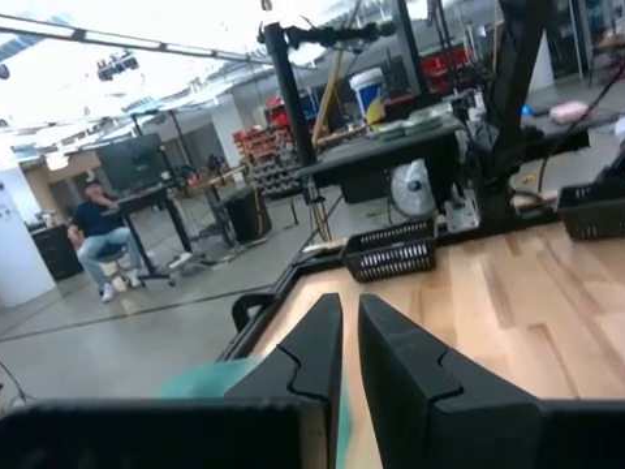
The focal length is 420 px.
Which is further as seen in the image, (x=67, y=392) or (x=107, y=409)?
(x=67, y=392)

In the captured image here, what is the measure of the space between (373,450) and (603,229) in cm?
42.6

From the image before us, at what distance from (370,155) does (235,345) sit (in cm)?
67.7

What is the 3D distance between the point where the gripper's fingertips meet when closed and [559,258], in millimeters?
528

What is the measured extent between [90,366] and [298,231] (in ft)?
7.643

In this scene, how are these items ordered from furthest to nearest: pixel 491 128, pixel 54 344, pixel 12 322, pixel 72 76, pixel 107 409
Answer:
pixel 72 76 → pixel 12 322 → pixel 54 344 → pixel 491 128 → pixel 107 409

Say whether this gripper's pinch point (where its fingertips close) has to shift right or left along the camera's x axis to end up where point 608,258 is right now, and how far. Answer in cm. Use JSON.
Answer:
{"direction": "right", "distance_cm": 34.5}

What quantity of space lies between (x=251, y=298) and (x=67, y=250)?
5360 mm

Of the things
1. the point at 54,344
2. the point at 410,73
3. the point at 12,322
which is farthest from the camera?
the point at 12,322

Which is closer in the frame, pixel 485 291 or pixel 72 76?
pixel 485 291

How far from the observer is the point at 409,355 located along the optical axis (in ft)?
0.233

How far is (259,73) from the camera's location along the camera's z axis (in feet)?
16.476

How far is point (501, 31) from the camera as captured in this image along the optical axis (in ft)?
1.756

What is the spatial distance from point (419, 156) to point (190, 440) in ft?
3.562

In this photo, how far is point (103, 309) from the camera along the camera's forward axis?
3.984 meters

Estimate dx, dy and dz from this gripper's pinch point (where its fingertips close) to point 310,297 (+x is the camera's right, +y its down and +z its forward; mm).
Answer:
(-13, 82, 571)

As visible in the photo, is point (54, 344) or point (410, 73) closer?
point (410, 73)

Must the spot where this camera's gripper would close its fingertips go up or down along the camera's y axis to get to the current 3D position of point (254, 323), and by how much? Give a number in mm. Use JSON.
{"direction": "down", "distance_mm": 111}

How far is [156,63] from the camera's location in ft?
15.906

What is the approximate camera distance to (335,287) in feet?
2.242

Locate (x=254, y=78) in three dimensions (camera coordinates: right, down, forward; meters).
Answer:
(-0.688, -1.843, 5.003)

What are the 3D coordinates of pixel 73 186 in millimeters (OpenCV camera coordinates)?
(-2927, -581, 5127)

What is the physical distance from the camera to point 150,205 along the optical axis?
371.2 cm

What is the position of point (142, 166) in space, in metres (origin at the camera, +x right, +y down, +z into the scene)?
(-1.481, -0.595, 3.664)

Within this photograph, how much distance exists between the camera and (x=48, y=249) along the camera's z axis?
5072mm

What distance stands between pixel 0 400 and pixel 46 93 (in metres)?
3.482

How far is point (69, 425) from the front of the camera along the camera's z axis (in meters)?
0.034
